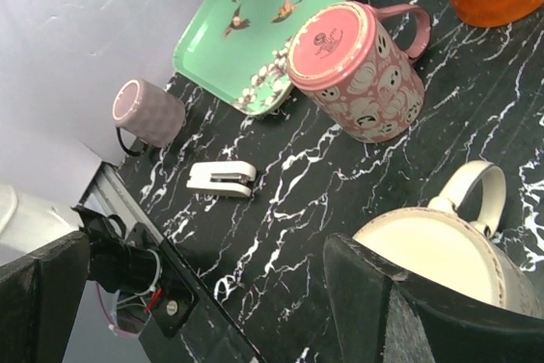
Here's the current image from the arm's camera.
Operator: In normalised coordinates running from -1 at the right edge to +1 at the left edge, is the pale beige curved handle's horizontal coordinate positive or negative?
Robot: negative
Operator: Which way does the pink ceramic mug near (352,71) slide in the picture if it's pulled away from the pale beige curved handle, left or right?
Robot: left
